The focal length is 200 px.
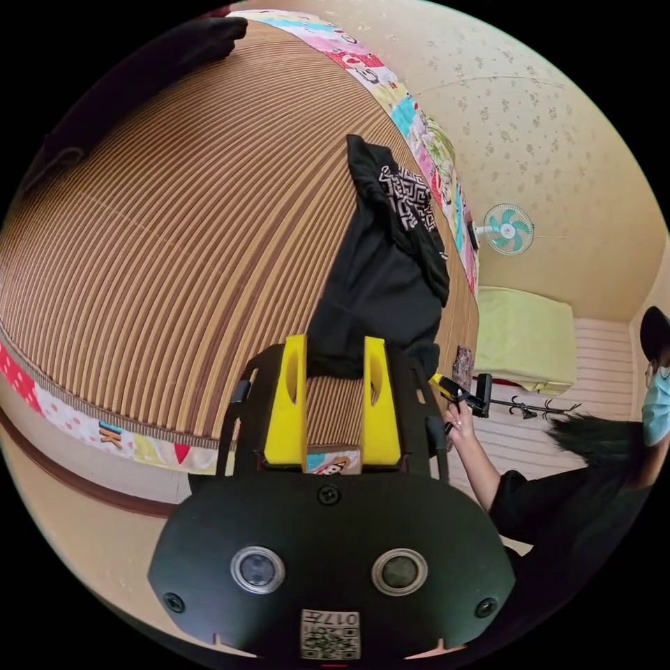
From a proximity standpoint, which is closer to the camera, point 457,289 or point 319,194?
point 319,194

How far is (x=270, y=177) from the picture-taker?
173 millimetres

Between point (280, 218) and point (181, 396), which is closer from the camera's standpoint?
point (181, 396)

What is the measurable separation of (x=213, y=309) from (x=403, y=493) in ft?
0.627

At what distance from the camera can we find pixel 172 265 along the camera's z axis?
12.6cm

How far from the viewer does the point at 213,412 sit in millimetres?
162

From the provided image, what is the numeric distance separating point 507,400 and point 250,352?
2.522m

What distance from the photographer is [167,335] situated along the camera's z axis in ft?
0.432

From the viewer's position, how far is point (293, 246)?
0.693 ft

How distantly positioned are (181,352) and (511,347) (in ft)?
7.630

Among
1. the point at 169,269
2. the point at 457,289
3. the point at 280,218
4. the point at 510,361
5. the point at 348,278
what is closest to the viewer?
the point at 169,269

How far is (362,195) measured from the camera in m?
0.277

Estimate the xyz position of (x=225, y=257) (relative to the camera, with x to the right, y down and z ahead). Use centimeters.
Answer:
(-10.9, -8.1, 16.1)

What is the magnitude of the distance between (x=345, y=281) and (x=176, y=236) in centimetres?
20.9

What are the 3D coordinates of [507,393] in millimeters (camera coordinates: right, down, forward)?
(1879, 582, 1659)

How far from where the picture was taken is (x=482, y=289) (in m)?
1.843

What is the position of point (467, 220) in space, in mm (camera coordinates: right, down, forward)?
(896, -837, 1035)

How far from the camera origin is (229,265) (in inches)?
6.51

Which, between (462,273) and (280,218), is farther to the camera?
(462,273)

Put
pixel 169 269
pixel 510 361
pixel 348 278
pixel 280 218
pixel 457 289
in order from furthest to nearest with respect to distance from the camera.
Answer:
pixel 510 361 → pixel 457 289 → pixel 348 278 → pixel 280 218 → pixel 169 269

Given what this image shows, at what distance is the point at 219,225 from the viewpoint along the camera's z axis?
0.490ft

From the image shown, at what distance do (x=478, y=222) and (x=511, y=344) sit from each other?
1216mm
